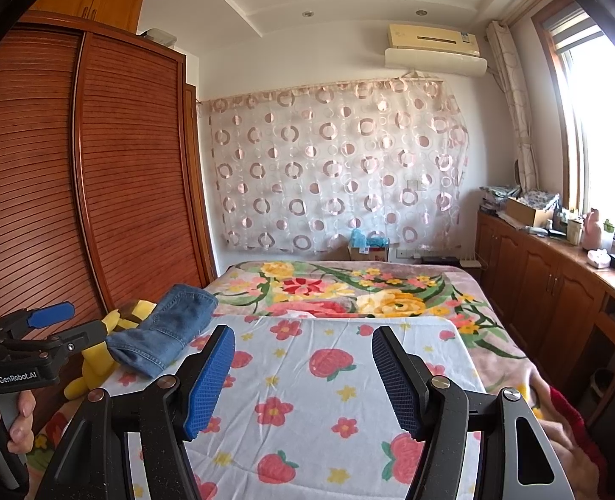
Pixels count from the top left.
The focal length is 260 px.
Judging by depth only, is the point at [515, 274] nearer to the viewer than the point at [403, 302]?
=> no
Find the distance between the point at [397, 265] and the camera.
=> 1.54 m
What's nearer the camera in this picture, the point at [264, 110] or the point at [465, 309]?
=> the point at [465, 309]
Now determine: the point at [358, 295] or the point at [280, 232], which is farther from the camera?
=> the point at [280, 232]
